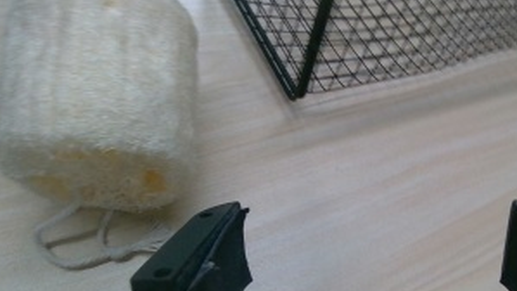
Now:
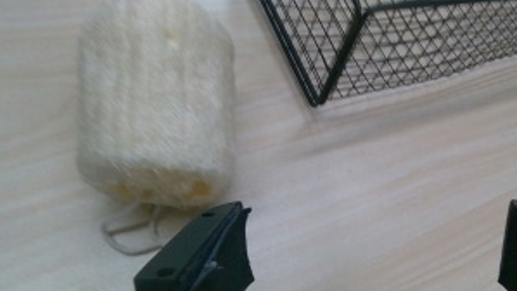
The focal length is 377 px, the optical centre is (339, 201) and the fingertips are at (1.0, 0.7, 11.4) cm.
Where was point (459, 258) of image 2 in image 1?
[469, 263]
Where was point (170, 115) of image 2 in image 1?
[105, 86]
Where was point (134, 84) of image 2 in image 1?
[61, 51]
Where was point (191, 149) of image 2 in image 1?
[131, 126]
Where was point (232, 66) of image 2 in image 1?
[194, 51]
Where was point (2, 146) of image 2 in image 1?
out of view
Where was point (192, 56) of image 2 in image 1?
[138, 26]
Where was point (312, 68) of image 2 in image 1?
[289, 61]
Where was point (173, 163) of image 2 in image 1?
[107, 142]
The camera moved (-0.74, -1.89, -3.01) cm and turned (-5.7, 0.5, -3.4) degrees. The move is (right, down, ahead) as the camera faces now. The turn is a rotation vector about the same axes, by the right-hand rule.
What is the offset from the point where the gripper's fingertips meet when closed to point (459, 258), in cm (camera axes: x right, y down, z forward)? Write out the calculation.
In image 1: (469, 263)
Lens distortion: small
With the camera's turn undone = (469, 263) rotated by (5.7, -0.5, 3.4) degrees = (461, 232)
Shift in y = 232 - 258 = -26 px
Pixels from centre = 232 - 201 = 31 px
Depth = (focal length * move down - pixels from centre * move ahead) / shift = (377 * (-1.89) - 31 * (-3.01)) / (-26) = (-712.53 - (-93.31)) / (-26) = -619.22 / (-26) = 23.8 cm
Right of the camera = (x - centre x) * depth / focal length = (459 - 339) * 23.8 / 377 = 7.6 cm
Down from the camera = (y - centre y) * depth / focal length = (258 - 201) * 23.8 / 377 = 3.6 cm
From the fingertips = (right, down, depth) - fingertips = (7.6, 3.6, 23.8) - (1.0, 0.7, 11.4) = (6.6, 2.9, 12.4) cm
Would closing now pinch that exact spot? no
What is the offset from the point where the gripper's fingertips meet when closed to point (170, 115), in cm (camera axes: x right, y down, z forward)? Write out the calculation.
In image 1: (105, 86)
Lens distortion: small
With the camera's turn undone = (105, 86) rotated by (5.7, -0.5, 3.4) degrees = (100, 28)
Shift in y = 28 - 115 = -87 px
Pixels from centre = 28 - 201 = -173 px
Depth = (focal length * move down - pixels from centre * move ahead) / shift = (377 * (-1.89) - (-173) * (-3.01)) / (-87) = (-712.53 - 520.73) / (-87) = -1233.26 / (-87) = 14.2 cm
Right of the camera = (x - centre x) * depth / focal length = (170 - 339) * 14.2 / 377 = -6.4 cm
Down from the camera = (y - centre y) * depth / focal length = (115 - 201) * 14.2 / 377 = -3.2 cm
From the fingertips = (right, down, depth) - fingertips = (-6.4, -3.2, 14.2) - (1.0, 0.7, 11.4) = (-7.4, -3.9, 2.8) cm
Would closing now pinch that exact spot? no
